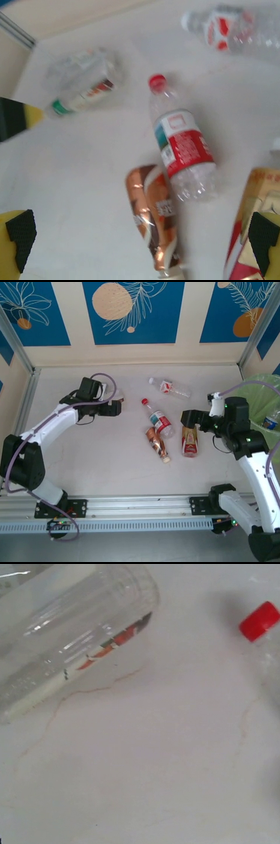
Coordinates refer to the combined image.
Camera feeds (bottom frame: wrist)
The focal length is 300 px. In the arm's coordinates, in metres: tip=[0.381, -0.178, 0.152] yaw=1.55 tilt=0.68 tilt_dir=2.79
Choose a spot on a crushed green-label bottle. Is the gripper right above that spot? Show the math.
Crushed green-label bottle: pixel (61, 633)
Where the gripper would land: (96, 801)
Offset right in the image ≈ -0.029 m
Offset up in the image ≈ 0.101 m
Image right, in the arm's axes = (cos(yaw), sin(yaw)) = (cos(1.55), sin(1.55)) = (0.021, 1.000)
Image up, in the arm's axes = (-sin(yaw), cos(yaw)) = (-1.000, 0.021)
Move = offset right · image right + offset up · image up = -0.029 · (0.021, 1.000) + 0.101 · (-1.000, 0.021) = (-0.102, -0.027) m
New position = tip + move = (0.381, -0.178) + (-0.102, -0.027) = (0.279, -0.205) m
Distance to move = √((-0.102)² + (-0.027)²) = 0.106 m
Lined up (within 0.02 m)? 0.106 ≥ 0.02, so no
